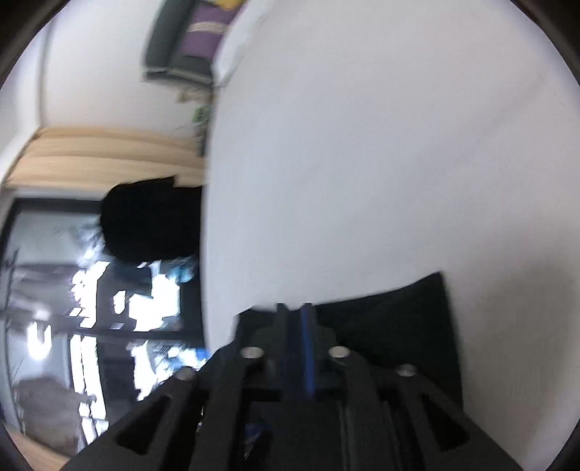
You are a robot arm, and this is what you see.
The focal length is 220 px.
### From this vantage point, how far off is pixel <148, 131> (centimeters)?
164.9 cm

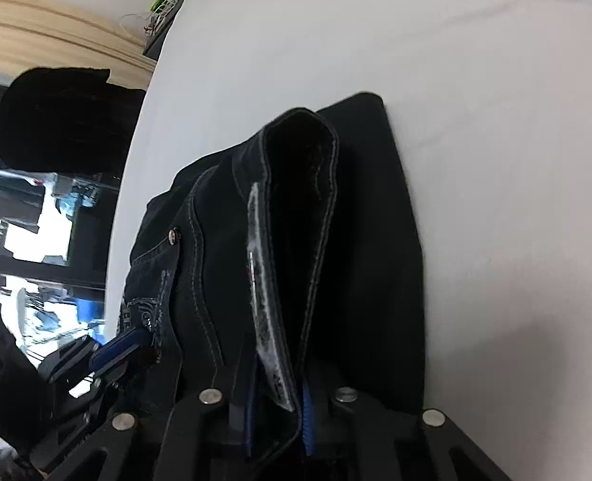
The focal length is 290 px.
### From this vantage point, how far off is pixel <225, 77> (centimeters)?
33.8 cm

